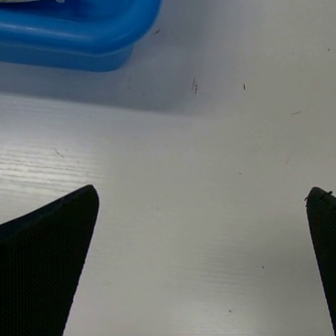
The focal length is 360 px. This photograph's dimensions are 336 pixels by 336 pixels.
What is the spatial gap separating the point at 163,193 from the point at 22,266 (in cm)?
28.4

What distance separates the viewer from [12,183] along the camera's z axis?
1.243ft

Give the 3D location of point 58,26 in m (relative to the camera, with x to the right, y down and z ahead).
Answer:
(-0.073, -0.095, 0.245)

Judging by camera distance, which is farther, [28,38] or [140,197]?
[140,197]

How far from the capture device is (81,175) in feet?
1.249

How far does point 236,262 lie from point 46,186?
0.209 metres

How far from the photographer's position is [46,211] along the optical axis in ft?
0.392

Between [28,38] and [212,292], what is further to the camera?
[212,292]

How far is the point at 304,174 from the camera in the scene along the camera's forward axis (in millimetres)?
386

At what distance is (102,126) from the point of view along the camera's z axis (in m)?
0.385

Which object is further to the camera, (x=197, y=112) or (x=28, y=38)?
(x=197, y=112)

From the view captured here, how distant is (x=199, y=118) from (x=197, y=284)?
0.572ft

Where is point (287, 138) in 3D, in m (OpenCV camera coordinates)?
(0.134, -0.033, 0.388)

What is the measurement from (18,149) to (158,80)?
158 mm

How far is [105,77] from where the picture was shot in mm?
390

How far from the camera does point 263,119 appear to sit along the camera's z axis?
0.390 m

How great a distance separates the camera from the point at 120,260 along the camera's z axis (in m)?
0.375
